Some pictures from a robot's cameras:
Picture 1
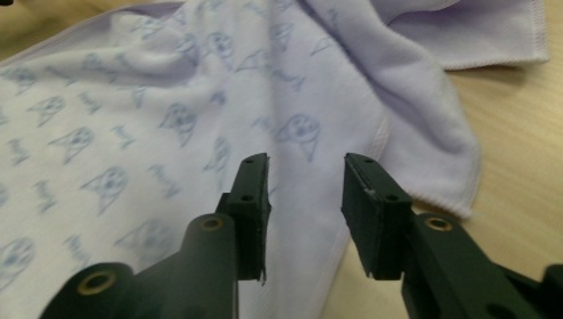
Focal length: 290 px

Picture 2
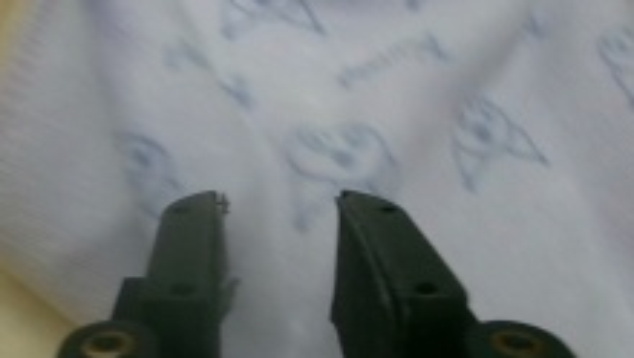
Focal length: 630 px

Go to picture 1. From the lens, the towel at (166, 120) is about 8.1 inches away.
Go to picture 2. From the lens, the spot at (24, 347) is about 4.4 inches away.
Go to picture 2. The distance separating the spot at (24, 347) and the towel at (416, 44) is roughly 4.9 inches.
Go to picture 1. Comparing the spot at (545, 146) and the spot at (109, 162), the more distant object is the spot at (109, 162).
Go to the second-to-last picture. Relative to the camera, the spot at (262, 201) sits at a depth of 3.1 inches.
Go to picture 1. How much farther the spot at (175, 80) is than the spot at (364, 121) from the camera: 2.2 inches.
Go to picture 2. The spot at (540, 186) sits 6.4 inches from the camera.
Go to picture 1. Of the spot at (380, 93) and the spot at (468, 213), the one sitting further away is the spot at (380, 93).
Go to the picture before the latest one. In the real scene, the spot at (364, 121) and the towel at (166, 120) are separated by 5.3 inches, point to point.
